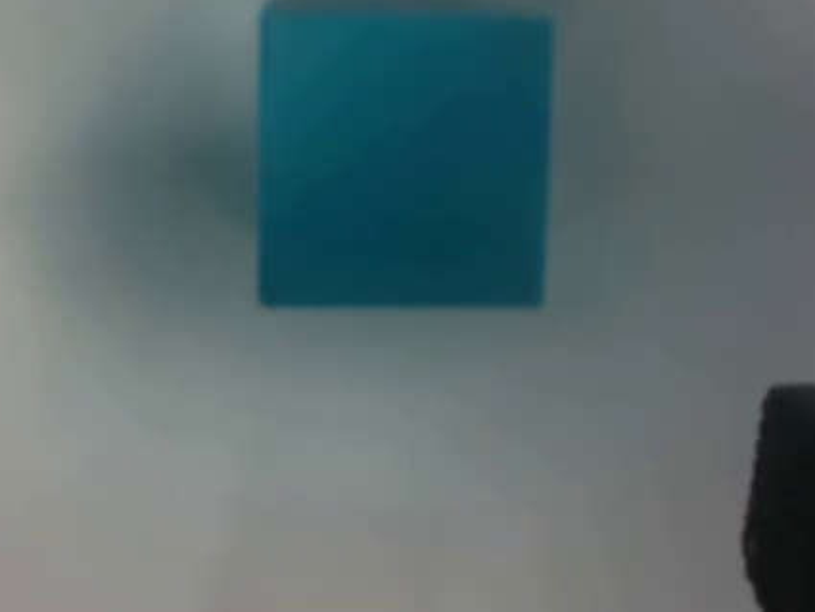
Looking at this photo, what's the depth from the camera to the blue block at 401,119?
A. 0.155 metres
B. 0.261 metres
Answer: A. 0.155 metres
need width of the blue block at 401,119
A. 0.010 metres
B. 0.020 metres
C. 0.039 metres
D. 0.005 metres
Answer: C. 0.039 metres
